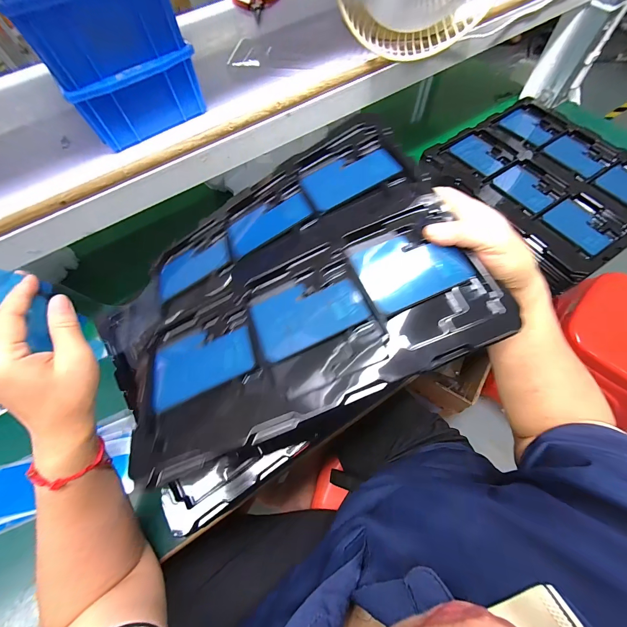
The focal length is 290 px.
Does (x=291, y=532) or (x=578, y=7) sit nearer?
(x=291, y=532)

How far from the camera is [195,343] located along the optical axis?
0.258 metres

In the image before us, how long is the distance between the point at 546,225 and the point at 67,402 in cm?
63.3

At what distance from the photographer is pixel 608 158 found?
49.0 centimetres

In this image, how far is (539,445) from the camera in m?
0.248

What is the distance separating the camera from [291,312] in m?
0.247

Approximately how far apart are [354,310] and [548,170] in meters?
0.502

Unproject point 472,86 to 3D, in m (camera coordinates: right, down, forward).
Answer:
(0.563, -0.805, 1.014)

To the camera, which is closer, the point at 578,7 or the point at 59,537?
the point at 59,537

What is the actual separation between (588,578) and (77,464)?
0.359 meters

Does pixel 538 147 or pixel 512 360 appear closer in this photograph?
pixel 512 360

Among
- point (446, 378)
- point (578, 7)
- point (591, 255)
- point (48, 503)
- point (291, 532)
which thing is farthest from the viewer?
point (446, 378)

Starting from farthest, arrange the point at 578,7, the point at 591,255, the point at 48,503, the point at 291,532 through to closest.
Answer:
1. the point at 578,7
2. the point at 291,532
3. the point at 591,255
4. the point at 48,503

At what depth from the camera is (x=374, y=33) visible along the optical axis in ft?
1.241

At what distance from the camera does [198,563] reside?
41.9cm

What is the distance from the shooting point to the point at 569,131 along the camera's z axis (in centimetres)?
51.8

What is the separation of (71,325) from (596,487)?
1.287 feet

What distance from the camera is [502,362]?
306 millimetres

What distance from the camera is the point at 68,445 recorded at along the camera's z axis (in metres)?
0.242

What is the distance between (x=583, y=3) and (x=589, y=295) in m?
0.613

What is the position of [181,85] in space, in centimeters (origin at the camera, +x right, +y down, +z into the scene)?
(-14.4, -24.8, 31.1)

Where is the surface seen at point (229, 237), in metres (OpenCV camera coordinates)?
(-0.096, -0.086, 0.327)

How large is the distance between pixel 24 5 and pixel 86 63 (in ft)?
0.151
